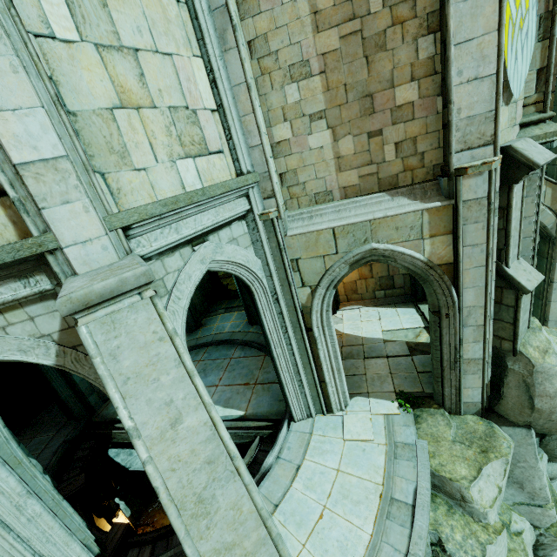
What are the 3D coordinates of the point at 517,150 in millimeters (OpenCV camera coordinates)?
(4406, -2352, 5137)

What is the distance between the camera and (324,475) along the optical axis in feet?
22.6

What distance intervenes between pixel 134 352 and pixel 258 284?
3.98 meters

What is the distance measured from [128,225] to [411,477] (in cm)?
779

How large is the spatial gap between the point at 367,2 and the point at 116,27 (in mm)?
4194

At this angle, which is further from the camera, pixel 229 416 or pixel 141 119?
pixel 229 416

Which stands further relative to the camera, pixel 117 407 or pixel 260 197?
pixel 260 197

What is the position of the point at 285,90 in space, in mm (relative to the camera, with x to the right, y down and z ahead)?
(151, -3833, 5691)

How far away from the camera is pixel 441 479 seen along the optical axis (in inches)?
253

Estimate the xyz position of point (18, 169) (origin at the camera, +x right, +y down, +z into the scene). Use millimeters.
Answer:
(-2760, -1160, 2959)

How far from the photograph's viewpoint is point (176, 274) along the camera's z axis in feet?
16.0

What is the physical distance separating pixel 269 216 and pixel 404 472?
6.70 meters

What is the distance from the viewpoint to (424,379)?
8.70m

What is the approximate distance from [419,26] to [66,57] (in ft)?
18.3

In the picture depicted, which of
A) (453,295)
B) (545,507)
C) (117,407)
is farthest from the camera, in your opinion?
(545,507)

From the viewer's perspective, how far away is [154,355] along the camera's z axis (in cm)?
296

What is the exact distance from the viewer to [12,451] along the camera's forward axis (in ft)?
17.1

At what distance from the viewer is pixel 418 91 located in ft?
17.4

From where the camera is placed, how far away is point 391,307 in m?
12.7

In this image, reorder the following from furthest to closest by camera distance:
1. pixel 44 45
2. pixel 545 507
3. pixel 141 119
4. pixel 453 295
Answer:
pixel 545 507 > pixel 453 295 > pixel 141 119 > pixel 44 45

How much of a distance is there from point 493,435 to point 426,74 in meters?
8.17

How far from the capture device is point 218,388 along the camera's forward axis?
10.8m

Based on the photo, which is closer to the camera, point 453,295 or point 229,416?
point 453,295
